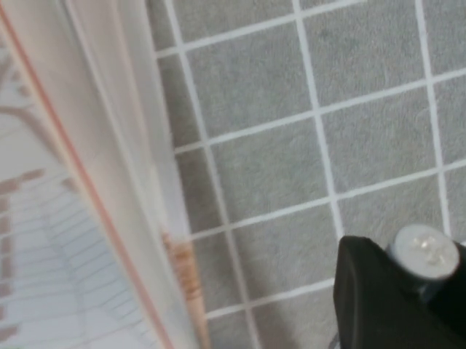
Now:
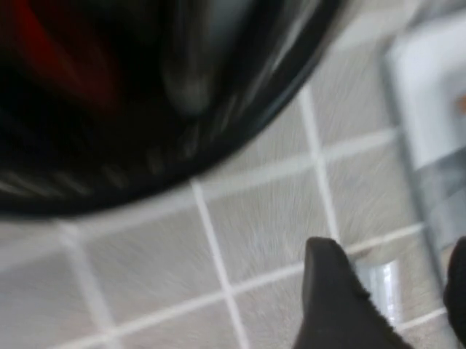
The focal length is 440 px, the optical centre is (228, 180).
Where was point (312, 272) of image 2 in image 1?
on the gripper
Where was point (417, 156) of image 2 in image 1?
out of view
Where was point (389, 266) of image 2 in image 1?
out of view
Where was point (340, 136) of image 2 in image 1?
out of view
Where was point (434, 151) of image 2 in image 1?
out of view
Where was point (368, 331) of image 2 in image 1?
on the gripper
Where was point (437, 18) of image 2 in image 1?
out of view
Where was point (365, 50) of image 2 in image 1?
out of view
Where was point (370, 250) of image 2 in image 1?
out of view
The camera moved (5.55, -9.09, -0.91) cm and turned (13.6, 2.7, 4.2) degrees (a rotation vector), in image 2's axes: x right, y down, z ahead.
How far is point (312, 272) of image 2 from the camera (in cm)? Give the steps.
Same point in image 1: it moves with the camera, so can't triangulate
Depth by eye ≈ 9.4 cm
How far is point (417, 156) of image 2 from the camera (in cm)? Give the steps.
Same point in image 1: out of view, so can't triangulate
Depth by eye ≈ 19.7 cm
